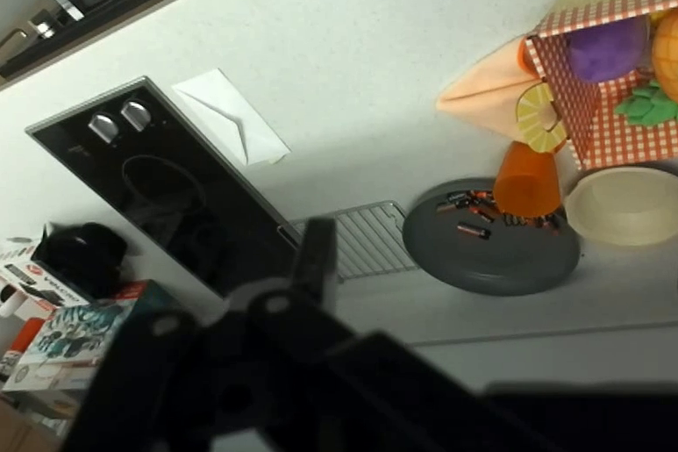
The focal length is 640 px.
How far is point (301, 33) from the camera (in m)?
0.771
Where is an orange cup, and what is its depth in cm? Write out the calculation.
Pixel: (527, 188)
Edge pixels: (498, 174), (558, 188)
Size in the image = sqrt((558 - 498)**2 + (188 - 174)**2) = 62 px
True size ~ 7.4 cm
Distance = focal length * true size / size in the image = 640 * 7.4 / 62 = 76.4 cm
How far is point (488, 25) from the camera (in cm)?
70.2
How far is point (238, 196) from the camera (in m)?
1.037
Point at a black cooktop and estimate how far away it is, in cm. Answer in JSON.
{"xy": [125, 142], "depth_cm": 99.9}
